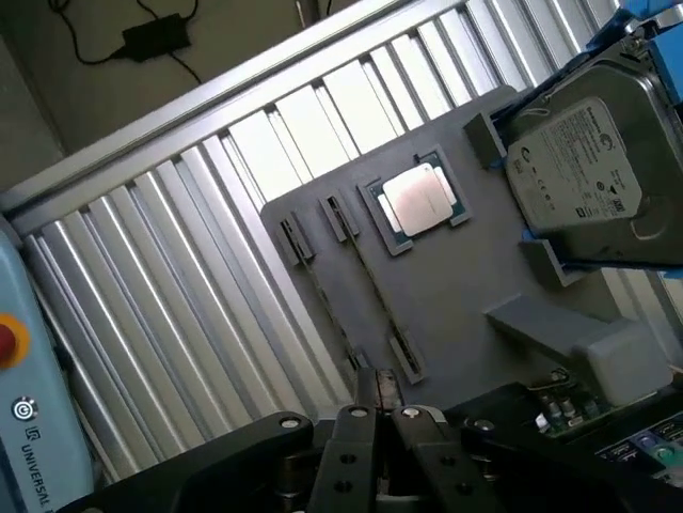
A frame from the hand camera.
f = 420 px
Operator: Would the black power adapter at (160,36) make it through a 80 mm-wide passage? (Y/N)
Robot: N
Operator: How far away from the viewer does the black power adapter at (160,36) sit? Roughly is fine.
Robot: 1174 mm from the camera.
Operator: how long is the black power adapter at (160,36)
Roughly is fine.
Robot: 186 mm or so.
